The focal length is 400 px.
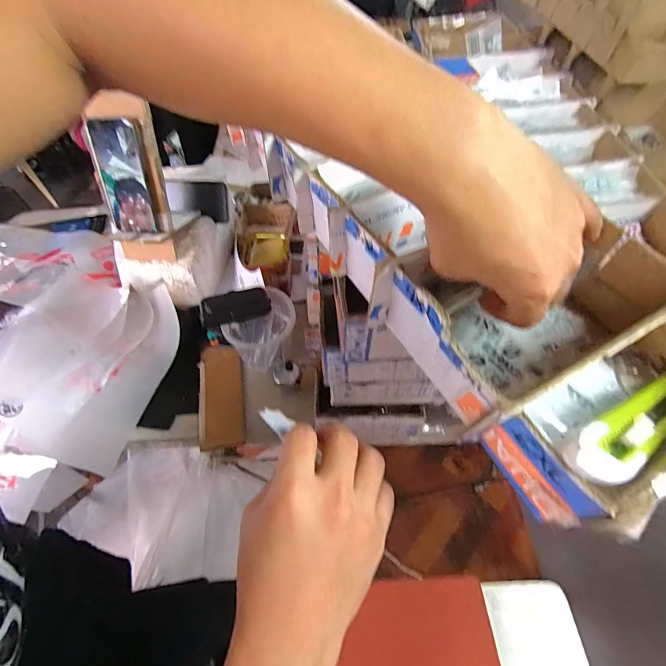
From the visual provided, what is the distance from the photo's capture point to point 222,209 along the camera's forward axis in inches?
29.48

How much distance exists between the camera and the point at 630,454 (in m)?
0.211

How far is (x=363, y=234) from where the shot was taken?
0.972 feet

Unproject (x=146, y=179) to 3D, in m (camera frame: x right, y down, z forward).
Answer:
(-0.292, -0.238, 0.603)

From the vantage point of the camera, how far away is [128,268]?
693mm

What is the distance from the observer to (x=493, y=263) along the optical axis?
8.78 inches

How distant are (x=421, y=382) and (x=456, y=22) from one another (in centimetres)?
67.9

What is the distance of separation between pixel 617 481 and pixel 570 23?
66.2cm

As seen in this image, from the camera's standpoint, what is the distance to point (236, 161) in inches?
44.68

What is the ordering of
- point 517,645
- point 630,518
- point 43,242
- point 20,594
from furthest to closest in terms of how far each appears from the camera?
1. point 43,242
2. point 517,645
3. point 20,594
4. point 630,518

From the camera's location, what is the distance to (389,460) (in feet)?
4.564

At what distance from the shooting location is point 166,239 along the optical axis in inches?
25.27

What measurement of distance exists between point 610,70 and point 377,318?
1.590ft

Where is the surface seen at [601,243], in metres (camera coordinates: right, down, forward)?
(0.191, -0.064, 0.301)

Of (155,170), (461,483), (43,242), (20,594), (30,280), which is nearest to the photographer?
(20,594)

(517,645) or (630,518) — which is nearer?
(630,518)

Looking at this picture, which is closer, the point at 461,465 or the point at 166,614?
the point at 166,614

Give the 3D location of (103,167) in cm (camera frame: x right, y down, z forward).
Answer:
(-35.7, -25.5, 59.6)

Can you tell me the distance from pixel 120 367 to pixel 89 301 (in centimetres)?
15.6

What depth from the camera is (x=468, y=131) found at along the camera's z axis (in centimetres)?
19.5

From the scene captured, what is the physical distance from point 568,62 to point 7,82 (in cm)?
69.2

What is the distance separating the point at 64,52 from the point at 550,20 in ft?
2.325

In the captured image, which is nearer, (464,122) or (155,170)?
(464,122)
